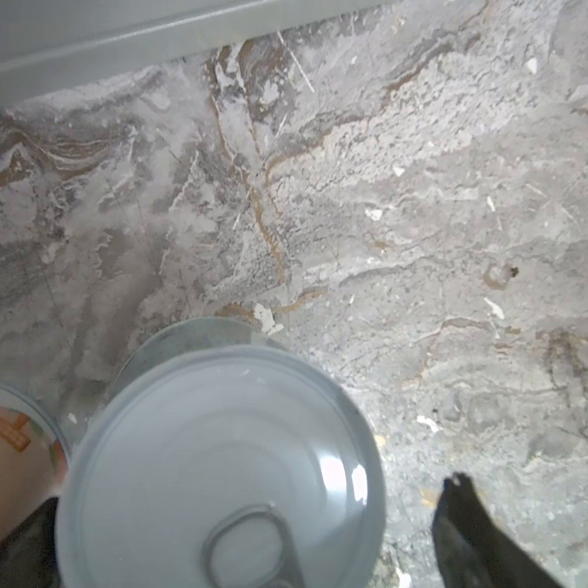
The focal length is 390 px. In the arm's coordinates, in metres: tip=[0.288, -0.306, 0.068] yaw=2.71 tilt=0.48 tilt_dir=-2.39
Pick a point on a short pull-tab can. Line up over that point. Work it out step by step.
Short pull-tab can: pixel (187, 413)
Going straight down, the gripper lands at: (246, 517)
Gap right in the image ≈ -0.015 m
Gap up in the image ≈ 0.025 m
Image right, in the arm's axes = (cos(yaw), sin(yaw)) = (cos(2.71), sin(2.71)) = (-0.908, 0.418)
Image up, in the arm's axes = (-sin(yaw), cos(yaw)) = (-0.418, -0.908)
Move = gap right × image right + gap up × image up = -0.015 × (-0.908, 0.418) + 0.025 × (-0.418, -0.908) = (0.003, -0.029) m
Goal = tip + move = (0.288, -0.306) + (0.003, -0.029) = (0.291, -0.335) m
Distance to move = √(0.003² + (-0.029)²) = 0.029 m
Lined up before the move (within 0.02 m)? 0.029 ≥ 0.02, so no
